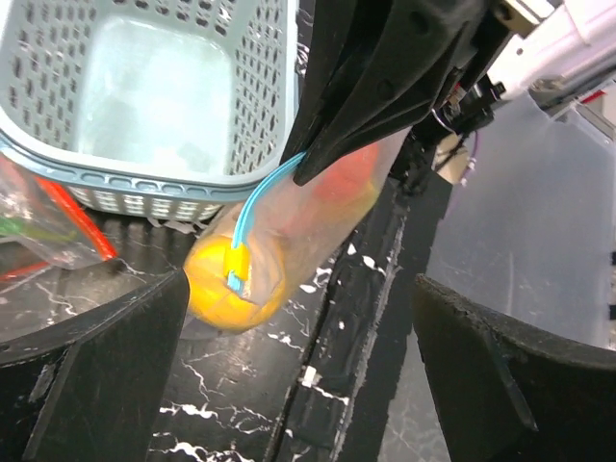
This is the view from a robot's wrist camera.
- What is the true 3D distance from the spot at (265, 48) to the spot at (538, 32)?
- Approximately 27.9cm.
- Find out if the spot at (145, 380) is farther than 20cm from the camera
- No.
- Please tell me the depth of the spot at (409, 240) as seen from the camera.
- Approximately 51.3cm.
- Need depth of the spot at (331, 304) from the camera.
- Approximately 44.8cm.
